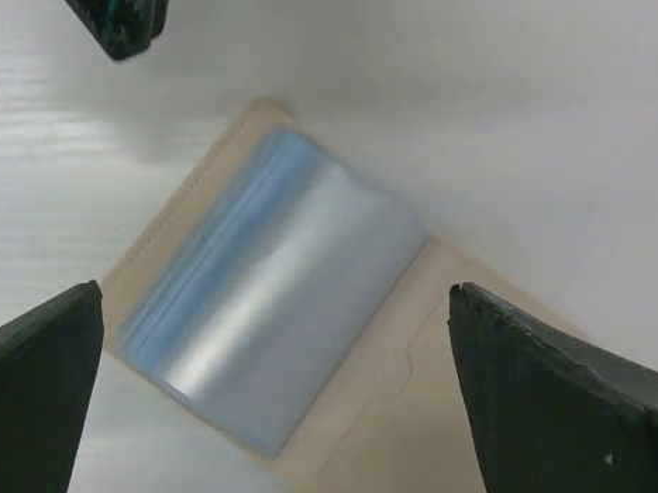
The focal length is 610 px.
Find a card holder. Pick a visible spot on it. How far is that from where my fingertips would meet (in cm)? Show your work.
Where the fingertips would meet: pixel (273, 295), depth ~ 15.0 cm
Card holder: pixel (298, 351), depth ~ 21.9 cm
Forward = object depth - fingertip depth = 21.9 - 15.0 = 6.9 cm
Right of the fingertips ~ 0.8 cm
Down from the fingertips ~ 2.8 cm
Total distance = sqrt(forward**2 + right**2 + down**2) = sqrt(6.9**2 + 0.8**2 + 2.8**2) = 7.5 cm
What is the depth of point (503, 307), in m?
0.123
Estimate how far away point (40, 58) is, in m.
0.214
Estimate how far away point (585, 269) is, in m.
0.239
